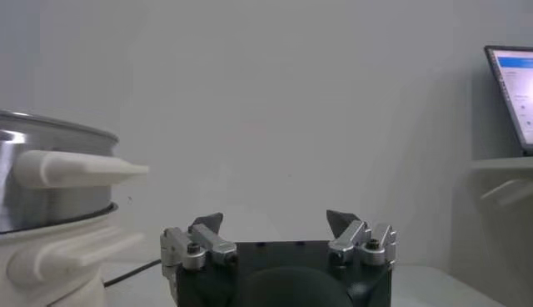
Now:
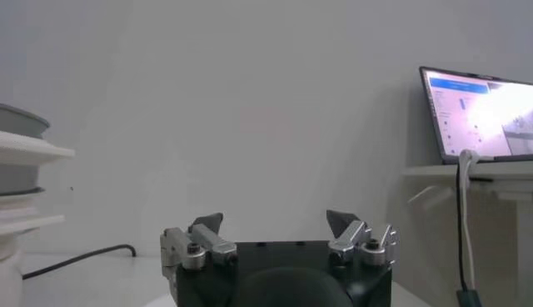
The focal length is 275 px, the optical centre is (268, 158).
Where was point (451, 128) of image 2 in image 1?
[530, 112]
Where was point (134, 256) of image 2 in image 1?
hidden
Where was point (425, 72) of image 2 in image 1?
[493, 52]
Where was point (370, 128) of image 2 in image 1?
[429, 119]
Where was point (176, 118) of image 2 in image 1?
[225, 123]
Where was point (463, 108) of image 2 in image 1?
out of view
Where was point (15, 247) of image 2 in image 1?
[100, 264]
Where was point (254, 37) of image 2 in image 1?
[298, 34]
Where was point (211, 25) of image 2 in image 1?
[254, 26]
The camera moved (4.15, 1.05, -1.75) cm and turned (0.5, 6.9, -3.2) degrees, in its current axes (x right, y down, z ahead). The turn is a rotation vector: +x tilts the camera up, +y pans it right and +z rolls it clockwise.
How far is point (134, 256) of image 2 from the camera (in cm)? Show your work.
Match in image 1: hidden, so can't triangulate
Depth by eye ≈ 55.6 cm
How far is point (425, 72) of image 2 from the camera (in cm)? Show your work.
Match in image 1: (493, 52)
Lens distortion: small
With the camera's turn undone = (493, 52) rotated by (-0.5, -6.9, 3.2) degrees = (447, 74)
Shift in x = 447 - 425 = 22 px
Pixels from centre = 447 - 268 = 179 px
Depth = (focal length × move right - pixels from centre × move ahead) / shift = (275 × 4.15 - 179 × (-1.75)) / 22 = (1141.25 - (-313.25)) / 22 = 1454.5 / 22 = 66.1 cm
